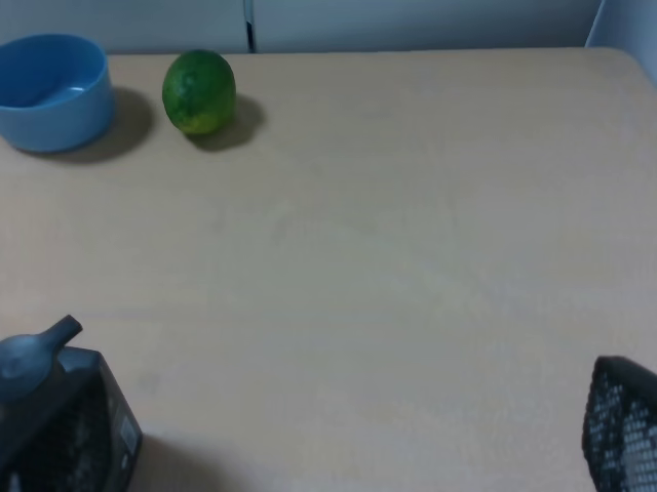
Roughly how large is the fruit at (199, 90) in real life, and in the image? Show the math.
Physical span ≈ 7.3 cm
Endpoints: (199, 50), (199, 133)
Span in the image = 133 - 50 = 83 px
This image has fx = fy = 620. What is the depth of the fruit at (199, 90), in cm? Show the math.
Distance from the camera = focal length * physical span / span in the image = 620 * 7.3 / 83 = 54.5 cm
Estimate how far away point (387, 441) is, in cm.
38.1
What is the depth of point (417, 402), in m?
0.40
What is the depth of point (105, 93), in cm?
54.5
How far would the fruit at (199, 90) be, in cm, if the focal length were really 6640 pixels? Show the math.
Distance from the camera = focal length * physical span / span in the image = 6640 * 7.3 / 83 = 584.0 cm
